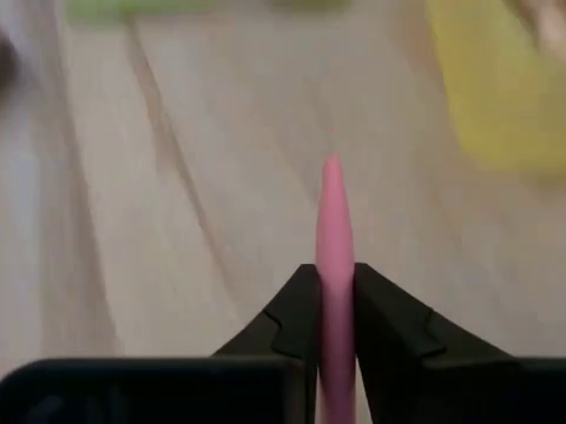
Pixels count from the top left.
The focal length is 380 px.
In the wrist view, the vertical jog that puts the tool tip in line with the pink utensil @ <334, 254> is 0.4 inches up.
